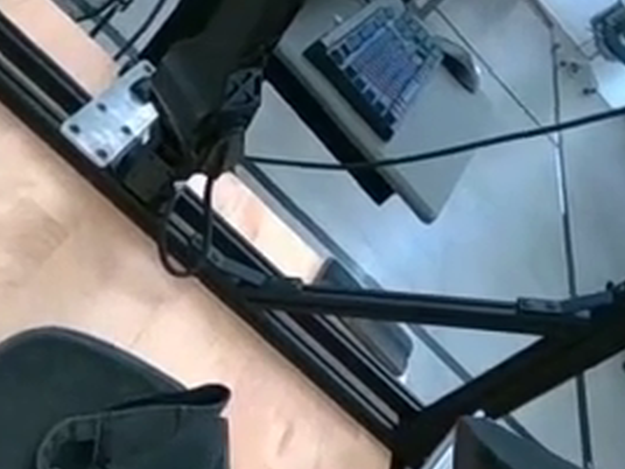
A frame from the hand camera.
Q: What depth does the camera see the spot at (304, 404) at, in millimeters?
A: 711
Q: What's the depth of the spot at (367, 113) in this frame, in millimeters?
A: 1045
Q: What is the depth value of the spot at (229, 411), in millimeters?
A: 634
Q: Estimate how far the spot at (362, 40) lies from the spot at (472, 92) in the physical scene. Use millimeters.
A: 451
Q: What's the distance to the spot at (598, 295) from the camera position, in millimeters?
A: 662
